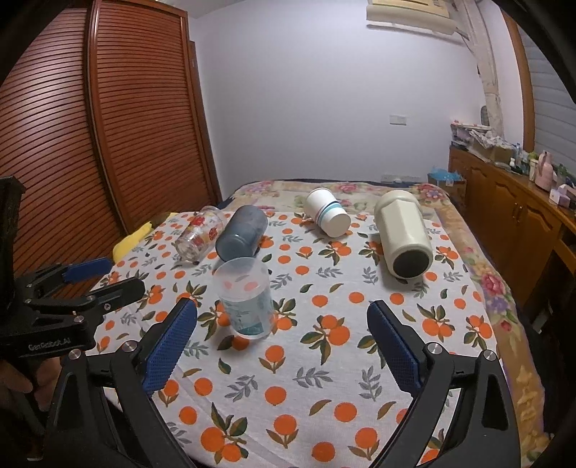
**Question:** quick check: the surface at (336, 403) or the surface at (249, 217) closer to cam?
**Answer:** The surface at (336, 403).

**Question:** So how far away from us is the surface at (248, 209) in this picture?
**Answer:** 389mm.

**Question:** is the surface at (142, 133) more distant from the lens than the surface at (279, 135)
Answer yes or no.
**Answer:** No.

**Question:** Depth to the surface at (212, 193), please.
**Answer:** 1429mm.

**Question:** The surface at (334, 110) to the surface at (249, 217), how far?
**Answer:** 1927mm.

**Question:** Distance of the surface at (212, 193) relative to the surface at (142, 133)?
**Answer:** 682mm.

